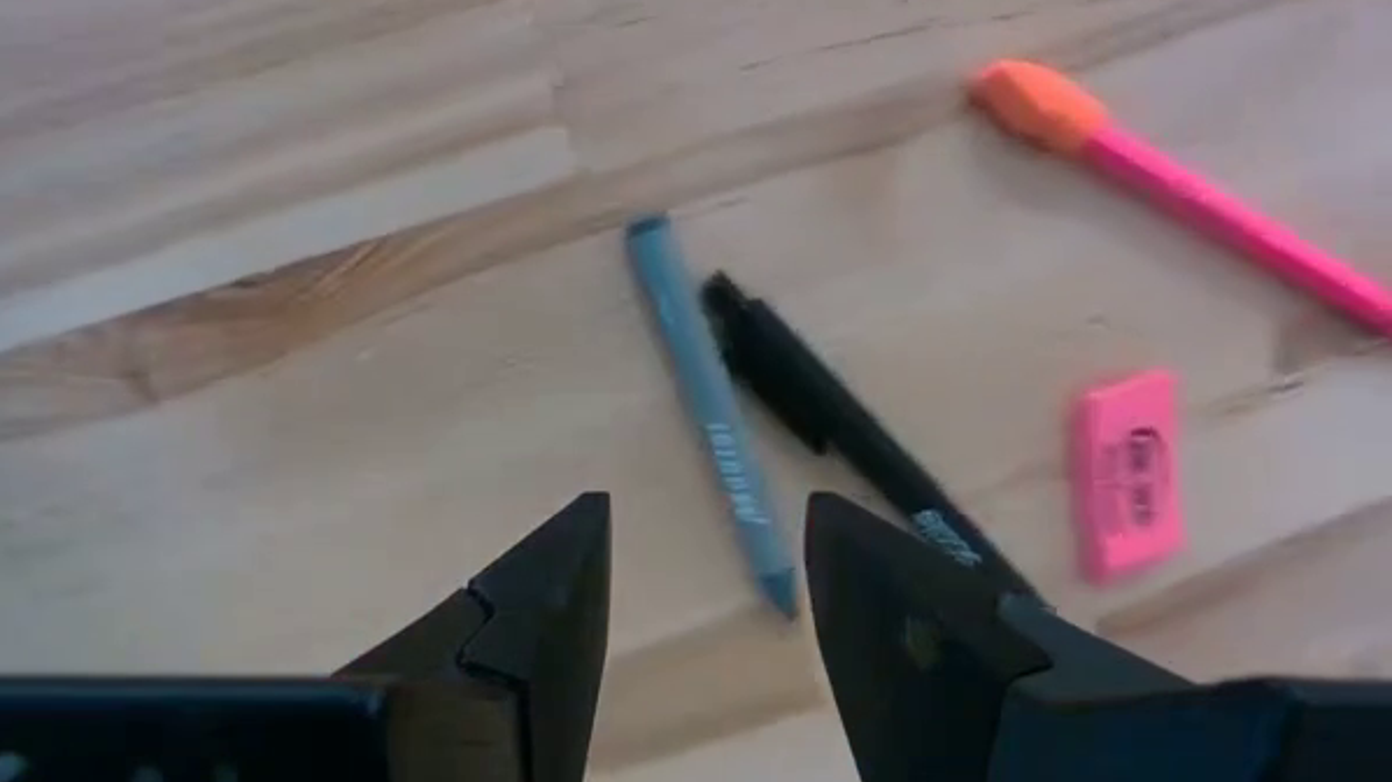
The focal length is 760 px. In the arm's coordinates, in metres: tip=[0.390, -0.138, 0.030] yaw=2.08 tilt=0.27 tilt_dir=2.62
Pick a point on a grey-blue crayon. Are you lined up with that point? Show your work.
Grey-blue crayon: at (708, 422)
Going straight down, the gripper lands at: (655, 454)
Error right in the image ≈ 0.011 m
Error up in the image ≈ 0.007 m
Image right, in the arm's axes = (cos(yaw), sin(yaw)) = (cos(2.08), sin(2.08)) = (-0.487, 0.873)
Image up, in the arm's axes = (-sin(yaw), cos(yaw)) = (-0.873, -0.487)
Move = error right × image right + error up × image up = 0.011 × (-0.487, 0.873) + 0.007 × (-0.873, -0.487) = (-0.011, 0.006) m
New position = tip + move = (0.390, -0.138) + (-0.011, 0.006) = (0.379, -0.132) m
Length of the move = √((-0.011)² + 0.006²) = 0.013 m
Lined up (within 0.02 m)? 0.013 < 0.02, so yes
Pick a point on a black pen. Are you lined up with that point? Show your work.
Black pen: at (853, 448)
Going straight down, the gripper lands at: (655, 454)
Error right in the image ≈ 0.040 m
Error up in the image ≈ 0.000 m
Image right, in the arm's axes = (cos(yaw), sin(yaw)) = (cos(2.08), sin(2.08)) = (-0.487, 0.873)
Image up, in the arm's axes = (-sin(yaw), cos(yaw)) = (-0.873, -0.487)
Move = error right × image right + error up × image up = 0.040 × (-0.487, 0.873) + 0.000 × (-0.873, -0.487) = (-0.019, 0.035) m
New position = tip + move = (0.390, -0.138) + (-0.019, 0.035) = (0.371, -0.103) m
Length of the move = √((-0.019)² + 0.035²) = 0.040 m
Lined up (within 0.02 m)? 0.040 ≥ 0.02, so no
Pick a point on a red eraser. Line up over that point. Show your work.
Red eraser: at (1125, 468)
Going straight down, the gripper lands at: (655, 454)
Error right in the image ≈ 0.109 m
Error up in the image ≈ -0.009 m
Image right, in the arm's axes = (cos(yaw), sin(yaw)) = (cos(2.08), sin(2.08)) = (-0.487, 0.873)
Image up, in the arm's axes = (-sin(yaw), cos(yaw)) = (-0.873, -0.487)
Move = error right × image right + error up × image up = 0.109 × (-0.487, 0.873) + (-0.009) × (-0.873, -0.487) = (-0.045, 0.100) m
New position = tip + move = (0.390, -0.138) + (-0.045, 0.100) = (0.345, -0.038) m
Length of the move = √((-0.045)² + 0.100²) = 0.110 m
Lined up before the move (within 0.02 m)? 0.110 ≥ 0.02, so no
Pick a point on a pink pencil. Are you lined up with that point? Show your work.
Pink pencil: at (1206, 189)
Going straight down, the gripper lands at: (655, 454)
Error right in the image ≈ 0.117 m
Error up in the image ≈ 0.052 m
Image right, in the arm's axes = (cos(yaw), sin(yaw)) = (cos(2.08), sin(2.08)) = (-0.487, 0.873)
Image up, in the arm's axes = (-sin(yaw), cos(yaw)) = (-0.873, -0.487)
Move = error right × image right + error up × image up = 0.117 × (-0.487, 0.873) + 0.052 × (-0.873, -0.487) = (-0.102, 0.077) m
New position = tip + move = (0.390, -0.138) + (-0.102, 0.077) = (0.288, -0.061) m
Length of the move = √((-0.102)² + 0.077²) = 0.128 m
Lined up (within 0.02 m)? 0.128 ≥ 0.02, so no
